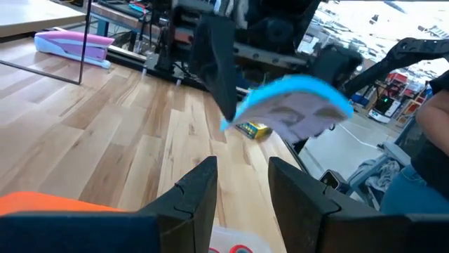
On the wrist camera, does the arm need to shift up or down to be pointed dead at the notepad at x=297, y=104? up
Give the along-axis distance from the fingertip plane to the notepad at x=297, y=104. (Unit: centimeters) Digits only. 3.6
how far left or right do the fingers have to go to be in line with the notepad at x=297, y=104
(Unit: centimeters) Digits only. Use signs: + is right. 3.2
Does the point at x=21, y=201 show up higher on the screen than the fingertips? no
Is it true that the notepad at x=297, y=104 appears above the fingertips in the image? yes
